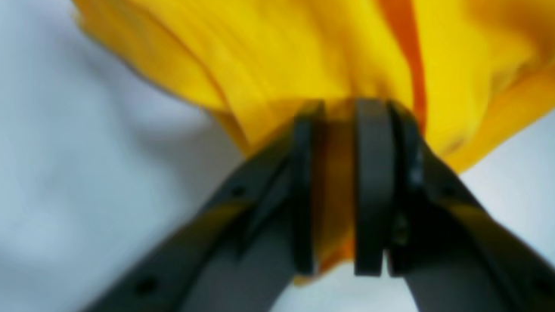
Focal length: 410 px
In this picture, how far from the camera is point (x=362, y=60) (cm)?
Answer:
Approximately 11.9 cm.
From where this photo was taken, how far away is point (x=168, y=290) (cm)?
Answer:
Approximately 6.4 cm.
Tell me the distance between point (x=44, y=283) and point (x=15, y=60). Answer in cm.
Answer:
Approximately 8.2 cm.
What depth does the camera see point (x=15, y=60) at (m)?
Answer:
Approximately 0.169 m.
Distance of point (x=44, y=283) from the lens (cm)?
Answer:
Approximately 16.5 cm.
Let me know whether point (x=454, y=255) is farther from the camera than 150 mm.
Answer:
No.
